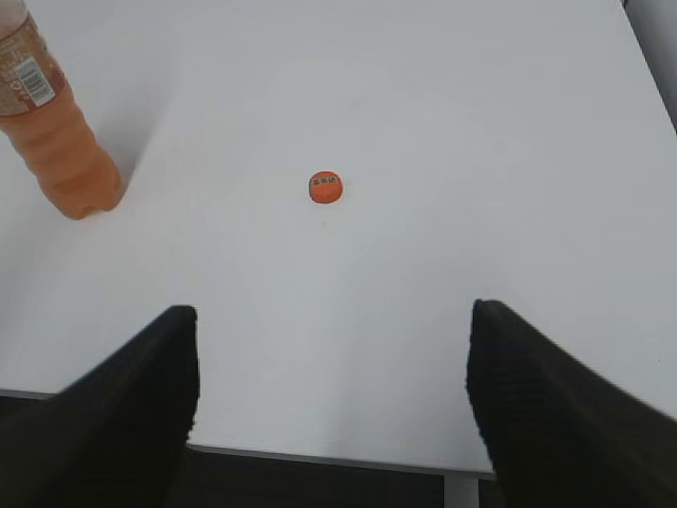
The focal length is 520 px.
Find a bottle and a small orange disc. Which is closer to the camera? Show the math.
Bottle: pixel (43, 122), depth ≈ 38.5 cm
Small orange disc: pixel (325, 185), depth ≈ 45.1 cm
Depths: 38.5 < 45.1
Closer: bottle
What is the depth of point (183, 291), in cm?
41.0
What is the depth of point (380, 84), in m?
0.551
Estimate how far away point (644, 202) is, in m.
0.446
